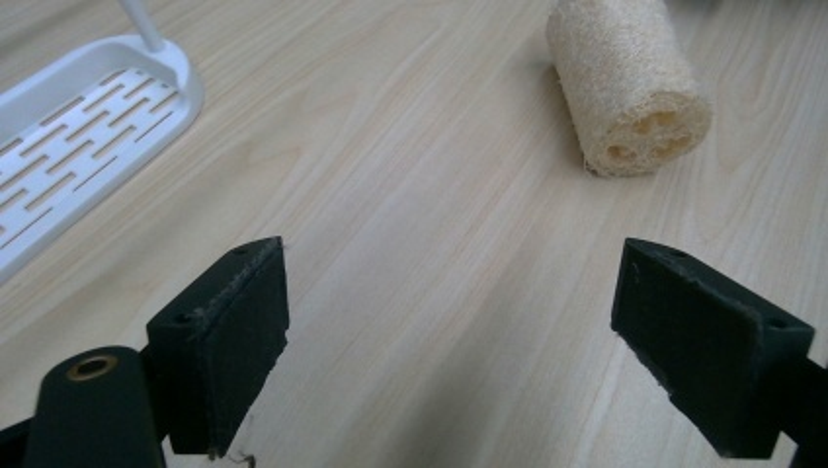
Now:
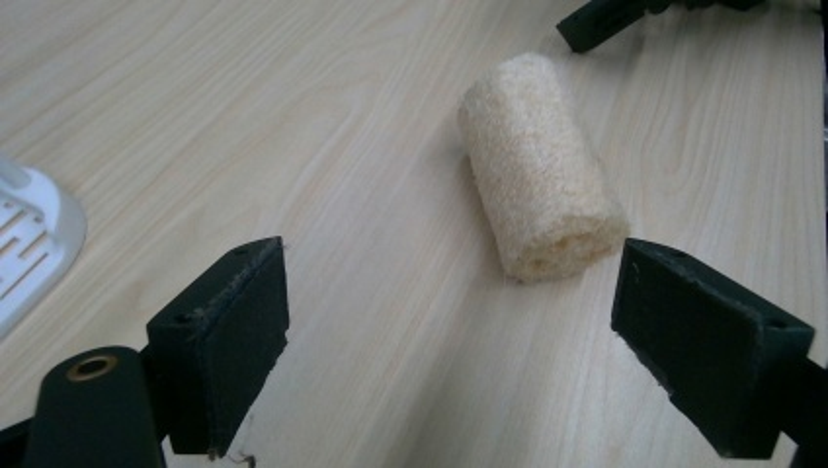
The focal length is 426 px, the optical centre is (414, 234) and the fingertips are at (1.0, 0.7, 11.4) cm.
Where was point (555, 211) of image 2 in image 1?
[645, 87]
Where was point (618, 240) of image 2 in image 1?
[697, 130]
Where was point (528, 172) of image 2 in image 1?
[620, 57]
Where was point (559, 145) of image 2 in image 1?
[652, 35]
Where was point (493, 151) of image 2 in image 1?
[584, 44]
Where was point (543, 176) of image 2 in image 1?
[635, 59]
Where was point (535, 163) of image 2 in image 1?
[628, 49]
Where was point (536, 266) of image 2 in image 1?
[614, 153]
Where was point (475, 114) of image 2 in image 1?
[568, 16]
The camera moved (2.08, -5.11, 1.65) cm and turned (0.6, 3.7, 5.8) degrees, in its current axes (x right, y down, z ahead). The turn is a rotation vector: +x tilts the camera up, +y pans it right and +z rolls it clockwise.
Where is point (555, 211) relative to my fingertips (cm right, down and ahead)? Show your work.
In image 1: (645, 87)
Lens distortion: small
Corrected for the turn = (645, 87) rotated by (-0.6, -3.7, -5.8) degrees = (595, 76)
Shift in y = 76 − 211 = -135 px
Pixels from centre = 76 − 234 = -158 px
Depth = (focal length × move down − pixels from centre × move ahead) ÷ shift = (426 × (-5.11) − (-158) × 1.65) ÷ (-135) = (-2176.86 − (-260.7)) ÷ (-135) = -1916.16 ÷ (-135) = 14.2 cm
Right of the camera = (x − centre x) × depth ÷ focal length = (555 − 414) × 14.2 ÷ 426 = 4.7 cm
Down from the camera = (y − centre y) × depth ÷ focal length = (211 − 234) × 14.2 ÷ 426 = -0.8 cm
Offset = (right, down, depth) − fingertips = (4.7, -0.8, 14.2) − (1.0, 0.7, 11.4) = (3.7, -1.5, 2.8) cm
Is that point where the fingertips would close? no
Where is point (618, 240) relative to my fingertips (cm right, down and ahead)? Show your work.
In image 1: (697, 130)
Lens distortion: small
Corrected for the turn = (697, 130) rotated by (-0.6, -3.7, -5.8) degrees = (647, 113)
Shift in y = 113 − 240 = -127 px
Pixels from centre = 113 − 234 = -121 px
Depth = (focal length × move down − pixels from centre × move ahead) ÷ shift = (426 × (-5.11) − (-121) × 1.65) ÷ (-127) = (-2176.86 − (-199.65)) ÷ (-127) = -1977.21 ÷ (-127) = 15.6 cm
Right of the camera = (x − centre x) × depth ÷ focal length = (618 − 414) × 15.6 ÷ 426 = 7.5 cm
Down from the camera = (y − centre y) × depth ÷ focal length = (240 − 234) × 15.6 ÷ 426 = 0.2 cm
Offset = (right, down, depth) − fingertips = (7.5, 0.2, 15.6) − (1.0, 0.7, 11.4) = (6.5, -0.5, 4.2) cm
Is that point where the fingertips would close? no
